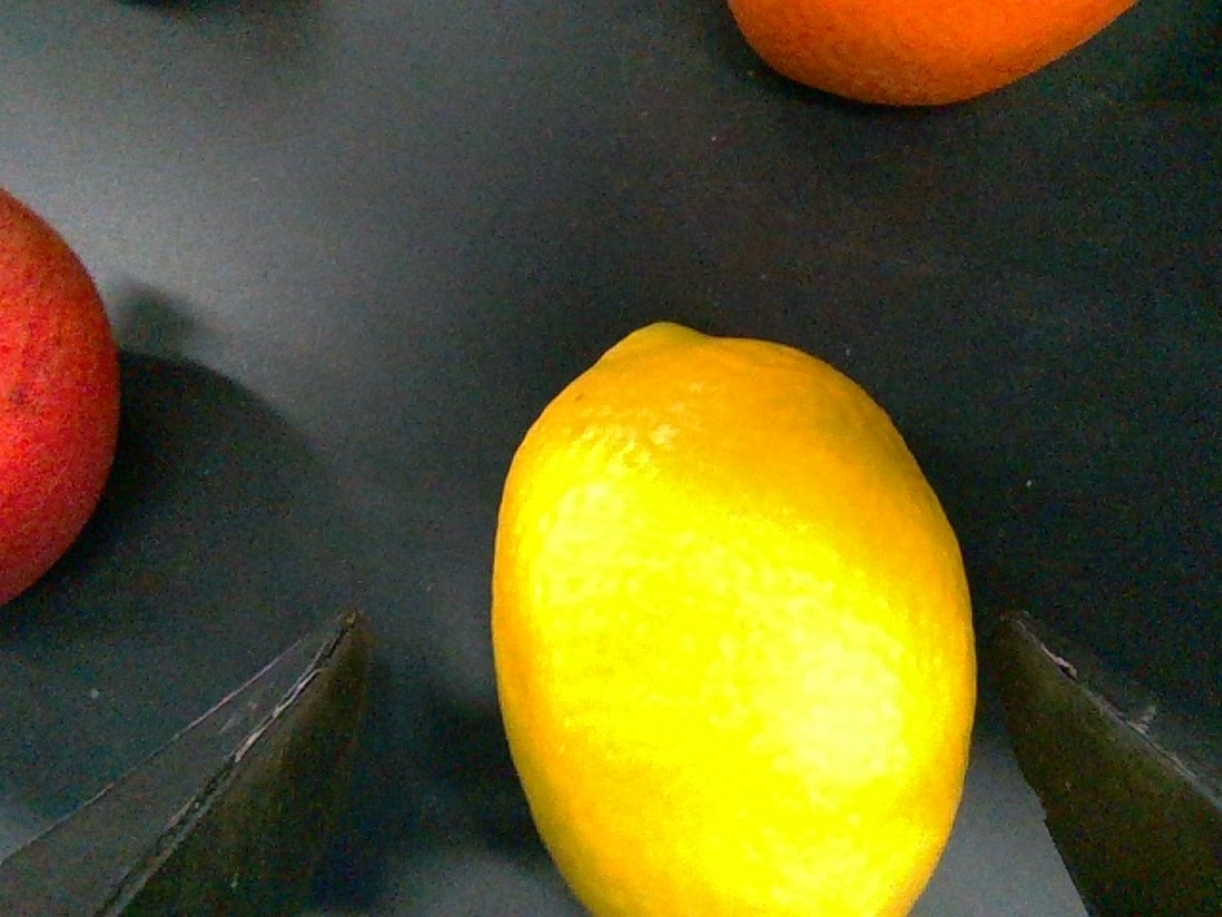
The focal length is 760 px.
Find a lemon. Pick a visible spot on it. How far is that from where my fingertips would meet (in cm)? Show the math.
Where the fingertips would meet: at (671, 638), depth ≈ 10.0 cm
Lemon: at (736, 623), depth ≈ 8.1 cm
Forward = object depth - fingertip depth = 8.1 - 10.0 = -1.9 cm
Right of the fingertips ≈ 0.5 cm
Down from the fingertips ≈ -0.6 cm
Total distance = √(forward² + right² + down²) = √((-1.9)² + 0.5² + (-0.6)²) = 2.1 cm
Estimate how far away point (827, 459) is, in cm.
8.9
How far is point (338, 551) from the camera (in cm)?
14.2
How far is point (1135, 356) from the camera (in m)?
0.158
